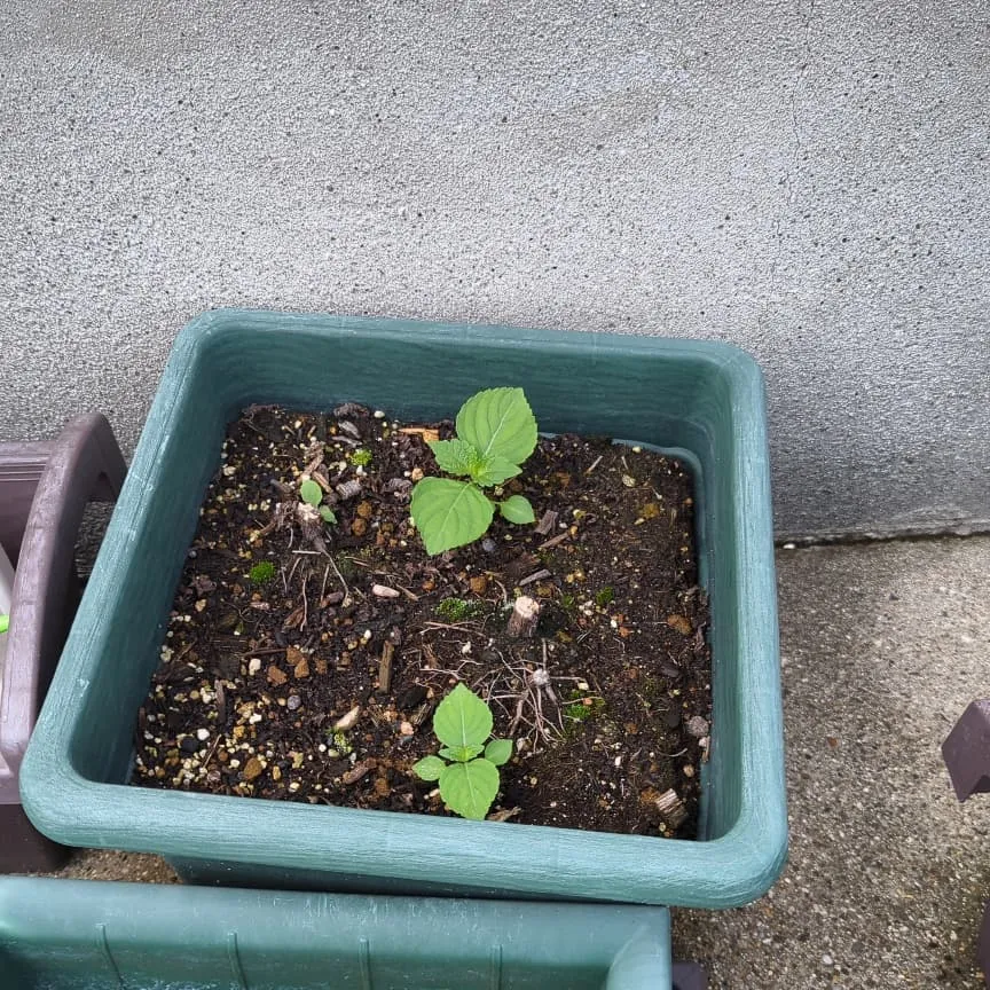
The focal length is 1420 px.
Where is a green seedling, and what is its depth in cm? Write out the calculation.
Location: (482, 466)
Edge pixels: (431, 555), (519, 389)
Apparent size = sqrt((519 - 431)**2 + (555 - 389)**2) = 188 px
Real size ~ 10.6 cm
Distance from the camera = focal length * real size / apparent size = 1420 * 10.6 / 188 = 80.1 cm
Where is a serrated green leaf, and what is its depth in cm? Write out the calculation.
Location: (449, 512)
Edge pixels: (410, 505), (490, 520)
Apparent size = sqrt((490 - 410)**2 + (520 - 505)**2) = 81 px
Real size ~ 4.4 cm
Distance from the camera = focal length * real size / apparent size = 1420 * 4.4 / 81 = 77.1 cm
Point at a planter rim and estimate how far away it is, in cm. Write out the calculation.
Location: (400, 831)
Edge pixels: (62, 682), (778, 693)
Apparent size = sqrt((778 - 62)**2 + (693 - 682)**2) = 716 px
Real size ~ 34.0 cm
Distance from the camera = focal length * real size / apparent size = 1420 * 34.0 / 716 = 67.4 cm
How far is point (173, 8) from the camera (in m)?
0.736
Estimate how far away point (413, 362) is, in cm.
84.5
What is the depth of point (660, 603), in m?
0.815
